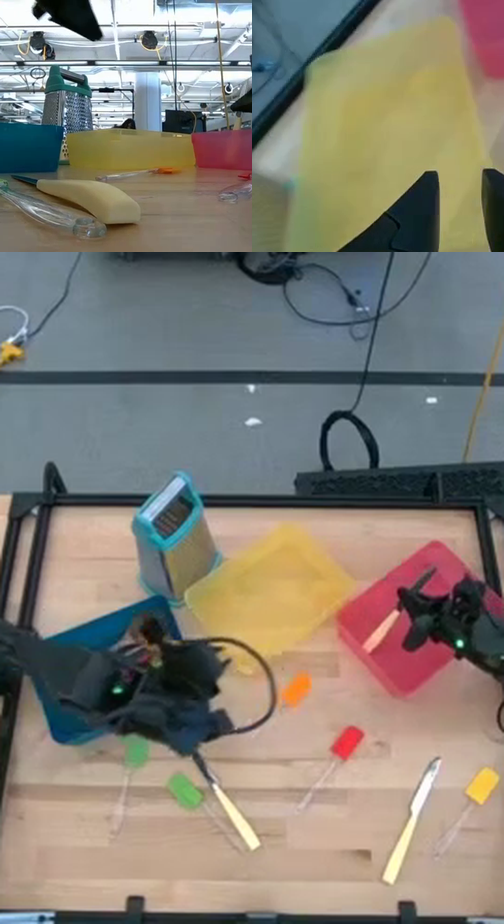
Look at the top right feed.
The real-world distance between point x=381, y=12 and the yellow bin located at x=391, y=120 is approximately 226 mm.
Checking the yellow bin located at x=391, y=120 against point x=273, y=119, the farther from the camera turns out to be point x=273, y=119.
The difference in camera distance, point x=269, y=63 minus point x=480, y=227, is 1964 mm.
Looking at point x=304, y=45 and point x=385, y=215, what sits nearer the lens is point x=385, y=215.
The distance from the camera to point x=381, y=12 is 553 mm.
Straight-line distance, point x=304, y=45 to point x=423, y=250: 2288 mm.
Between point x=273, y=119 and point x=269, y=63, the distance is 1882 mm.
